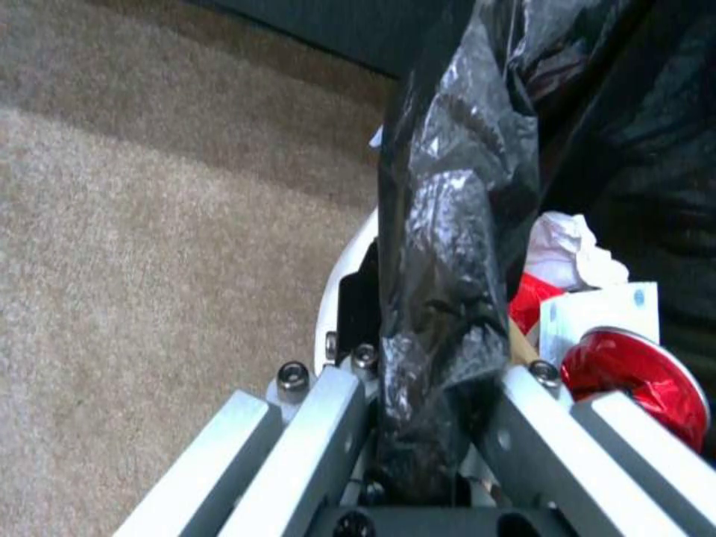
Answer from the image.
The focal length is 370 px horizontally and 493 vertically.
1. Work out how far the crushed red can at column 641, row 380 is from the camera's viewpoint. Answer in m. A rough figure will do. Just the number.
0.16
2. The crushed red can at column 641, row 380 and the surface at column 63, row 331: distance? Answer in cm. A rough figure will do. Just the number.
43
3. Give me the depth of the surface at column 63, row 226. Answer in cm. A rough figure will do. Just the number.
35
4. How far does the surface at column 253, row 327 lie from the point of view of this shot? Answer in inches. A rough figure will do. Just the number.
15
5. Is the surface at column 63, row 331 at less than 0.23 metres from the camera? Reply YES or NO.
NO
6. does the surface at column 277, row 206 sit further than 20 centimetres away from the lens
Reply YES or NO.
YES
